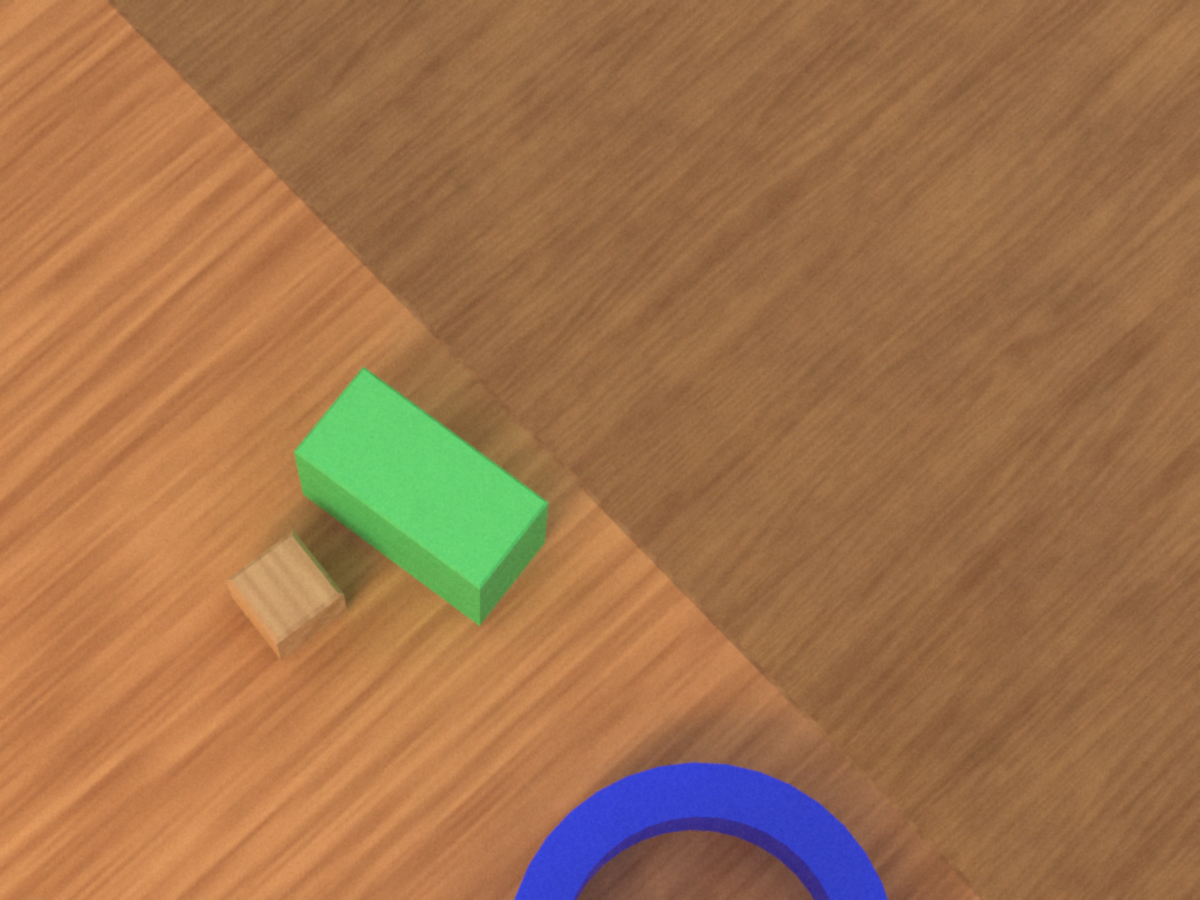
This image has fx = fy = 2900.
more distant of the cube at (287,595) / the spot at (563,455):
spot at (563,455)
estimated depth of the spot at (577,741) (meters):
0.816
the box at (421,495) distance to camera (meters):
0.787
the spot at (265,573) camera distance (meters):
0.802
range the box at (421,495) to the spot at (507,475) (meters):
0.024
viewer distance to the spot at (507,475) (meters):
0.789
distance camera to the spot at (315,513) (meters):
0.831
viewer distance to the spot at (679,799) (meters):
0.788
